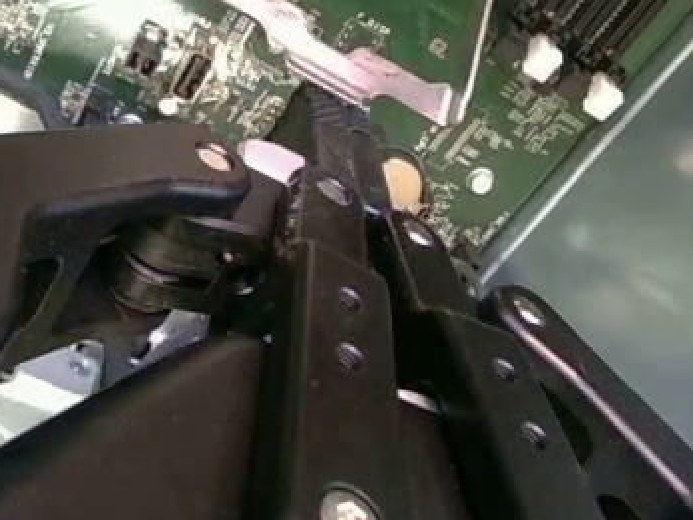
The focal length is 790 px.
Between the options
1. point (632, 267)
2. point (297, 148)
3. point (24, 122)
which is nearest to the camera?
point (297, 148)

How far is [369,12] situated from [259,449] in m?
0.151

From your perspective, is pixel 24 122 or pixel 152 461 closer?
pixel 152 461

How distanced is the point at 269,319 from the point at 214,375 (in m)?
0.014

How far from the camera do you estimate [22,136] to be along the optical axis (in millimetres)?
91

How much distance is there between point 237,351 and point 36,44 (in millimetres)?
146

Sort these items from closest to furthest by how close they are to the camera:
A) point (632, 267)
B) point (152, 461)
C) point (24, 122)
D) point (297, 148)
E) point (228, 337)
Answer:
point (152, 461) → point (228, 337) → point (297, 148) → point (632, 267) → point (24, 122)

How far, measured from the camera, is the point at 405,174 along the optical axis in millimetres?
222

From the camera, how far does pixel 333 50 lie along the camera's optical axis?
199 mm

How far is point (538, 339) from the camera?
0.383 ft

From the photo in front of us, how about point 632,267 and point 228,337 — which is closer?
point 228,337

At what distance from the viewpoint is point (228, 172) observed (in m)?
0.113

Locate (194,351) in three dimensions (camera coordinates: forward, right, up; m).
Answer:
(0.083, -0.016, -0.010)

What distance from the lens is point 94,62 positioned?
20.0cm

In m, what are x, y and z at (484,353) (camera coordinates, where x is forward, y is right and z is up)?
(0.099, 0.017, -0.011)

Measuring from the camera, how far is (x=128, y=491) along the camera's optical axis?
64 mm

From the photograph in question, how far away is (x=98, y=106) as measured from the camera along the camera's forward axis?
0.207 metres

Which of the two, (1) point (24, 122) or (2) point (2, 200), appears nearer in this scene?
(2) point (2, 200)

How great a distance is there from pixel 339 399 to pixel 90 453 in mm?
24

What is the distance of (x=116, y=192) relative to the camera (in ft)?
0.306

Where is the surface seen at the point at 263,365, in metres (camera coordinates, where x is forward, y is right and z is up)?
(0.085, -0.009, -0.011)

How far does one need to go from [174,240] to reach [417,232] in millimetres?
45

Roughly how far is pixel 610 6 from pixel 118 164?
0.150 meters
